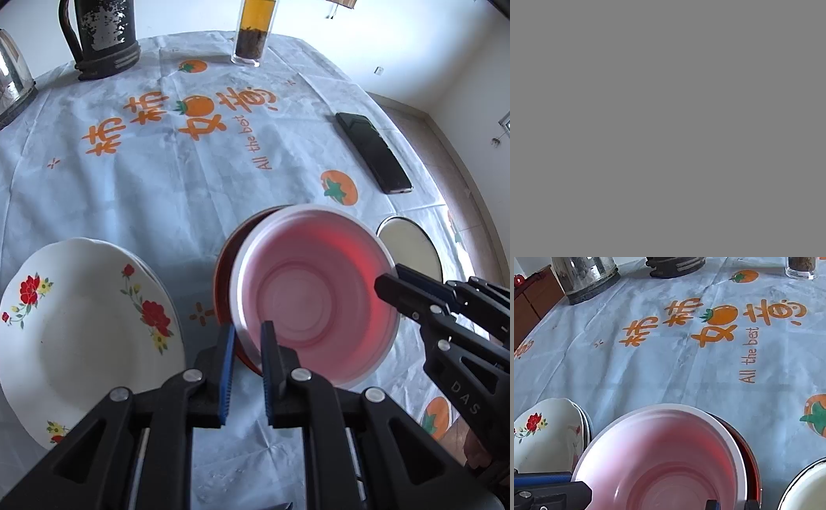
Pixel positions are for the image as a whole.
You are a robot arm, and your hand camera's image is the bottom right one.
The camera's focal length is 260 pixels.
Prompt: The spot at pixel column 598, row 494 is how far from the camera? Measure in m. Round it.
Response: 0.16 meters.

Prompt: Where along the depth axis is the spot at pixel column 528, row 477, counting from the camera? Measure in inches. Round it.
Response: 5 inches.

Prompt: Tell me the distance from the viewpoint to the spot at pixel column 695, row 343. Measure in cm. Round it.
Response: 34 centimeters.

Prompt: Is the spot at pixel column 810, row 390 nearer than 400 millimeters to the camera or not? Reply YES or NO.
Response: YES.

